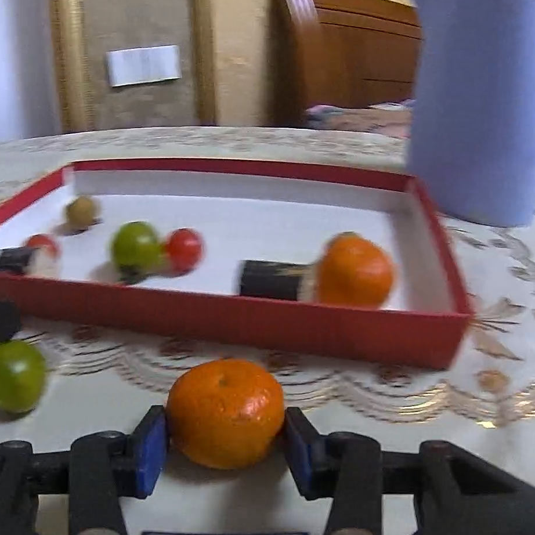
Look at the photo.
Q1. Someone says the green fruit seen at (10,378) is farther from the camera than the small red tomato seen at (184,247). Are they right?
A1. no

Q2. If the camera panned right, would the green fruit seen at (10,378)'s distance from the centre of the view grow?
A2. yes

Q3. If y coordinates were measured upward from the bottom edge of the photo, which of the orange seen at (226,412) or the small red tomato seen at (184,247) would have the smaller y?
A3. the orange

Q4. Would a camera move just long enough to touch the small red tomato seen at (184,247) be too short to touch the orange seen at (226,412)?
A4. no

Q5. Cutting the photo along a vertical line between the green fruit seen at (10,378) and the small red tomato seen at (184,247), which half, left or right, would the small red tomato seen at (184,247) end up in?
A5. right

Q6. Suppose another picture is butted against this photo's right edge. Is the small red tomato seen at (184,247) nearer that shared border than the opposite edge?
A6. no

